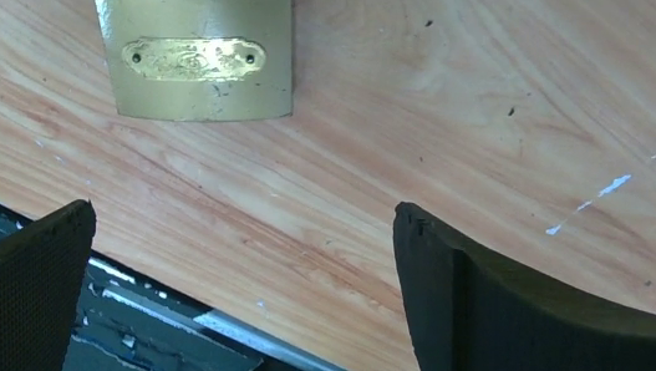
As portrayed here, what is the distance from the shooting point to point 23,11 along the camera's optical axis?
180 mm

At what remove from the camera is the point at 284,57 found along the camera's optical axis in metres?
0.181

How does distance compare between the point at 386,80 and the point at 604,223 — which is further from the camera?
the point at 604,223

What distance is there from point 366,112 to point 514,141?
62 mm

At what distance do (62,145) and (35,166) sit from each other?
2.0 cm

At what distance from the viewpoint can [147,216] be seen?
0.246 meters

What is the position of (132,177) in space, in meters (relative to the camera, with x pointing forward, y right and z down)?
(0.231, -0.087, -0.003)

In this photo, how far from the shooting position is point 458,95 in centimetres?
21.1

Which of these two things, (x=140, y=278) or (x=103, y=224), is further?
(x=140, y=278)

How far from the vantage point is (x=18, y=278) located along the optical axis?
9.8 cm

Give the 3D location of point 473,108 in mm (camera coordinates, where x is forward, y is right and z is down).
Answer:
(215, 56, -30)

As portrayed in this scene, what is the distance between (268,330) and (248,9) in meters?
0.193

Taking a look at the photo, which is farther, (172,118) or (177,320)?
(177,320)

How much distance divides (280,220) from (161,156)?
0.063 metres

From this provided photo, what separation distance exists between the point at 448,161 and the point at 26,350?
17.5cm

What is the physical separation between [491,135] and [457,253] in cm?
12.8

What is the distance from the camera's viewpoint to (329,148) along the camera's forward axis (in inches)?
8.84

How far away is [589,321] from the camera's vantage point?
73mm

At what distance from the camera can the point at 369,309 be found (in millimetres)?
293

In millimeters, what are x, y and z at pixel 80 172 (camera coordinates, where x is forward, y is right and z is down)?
(228, -111, -6)

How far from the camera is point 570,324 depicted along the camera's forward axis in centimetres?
7.1

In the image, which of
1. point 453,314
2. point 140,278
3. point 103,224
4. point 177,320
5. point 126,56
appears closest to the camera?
point 453,314

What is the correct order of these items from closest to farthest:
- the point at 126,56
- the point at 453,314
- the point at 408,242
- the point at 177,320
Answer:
the point at 453,314 < the point at 408,242 < the point at 126,56 < the point at 177,320
